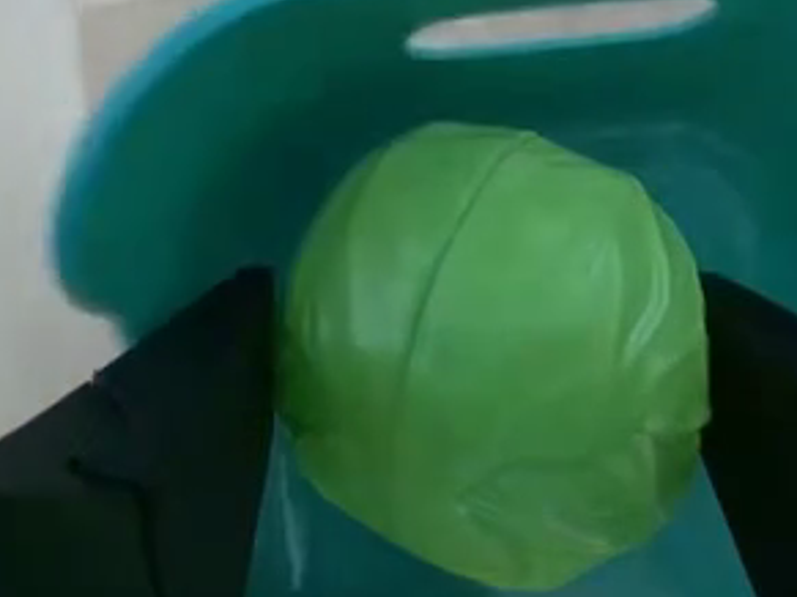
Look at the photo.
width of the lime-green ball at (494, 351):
4.4 cm
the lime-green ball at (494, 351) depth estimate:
8.5 cm
